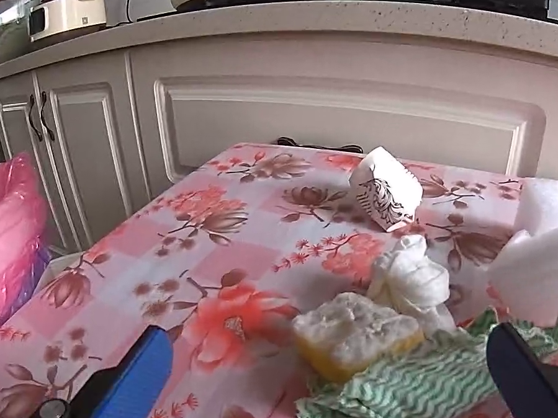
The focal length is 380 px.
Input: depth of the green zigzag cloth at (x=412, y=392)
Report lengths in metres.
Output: The camera is 0.16 metres from the green zigzag cloth at (x=412, y=392).
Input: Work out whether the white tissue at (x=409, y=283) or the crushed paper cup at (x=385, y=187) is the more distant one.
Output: The farther one is the crushed paper cup.
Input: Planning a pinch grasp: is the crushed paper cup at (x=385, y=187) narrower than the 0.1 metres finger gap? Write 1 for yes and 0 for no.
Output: 1
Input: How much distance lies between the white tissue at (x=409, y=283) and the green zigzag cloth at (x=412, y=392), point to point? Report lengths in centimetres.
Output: Roughly 7 centimetres.
